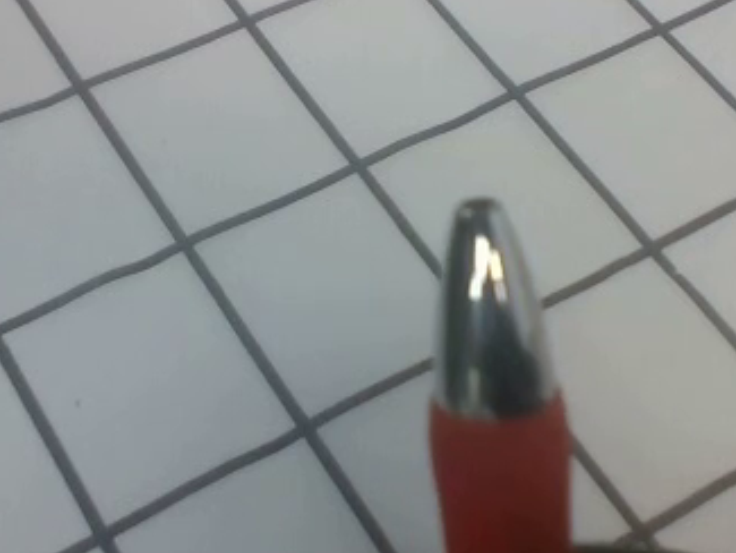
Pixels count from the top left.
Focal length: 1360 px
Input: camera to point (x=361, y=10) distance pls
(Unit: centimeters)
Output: Around 30.8 centimeters.
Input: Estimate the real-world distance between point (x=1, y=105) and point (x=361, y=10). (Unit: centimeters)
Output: 8.1 centimeters
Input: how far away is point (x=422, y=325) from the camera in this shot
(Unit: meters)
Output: 0.260 meters.
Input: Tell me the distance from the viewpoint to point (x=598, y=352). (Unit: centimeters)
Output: 25.6 centimeters from the camera.
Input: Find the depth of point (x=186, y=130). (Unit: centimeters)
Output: Roughly 28.7 centimeters from the viewpoint.
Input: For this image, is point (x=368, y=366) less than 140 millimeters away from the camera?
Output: nope
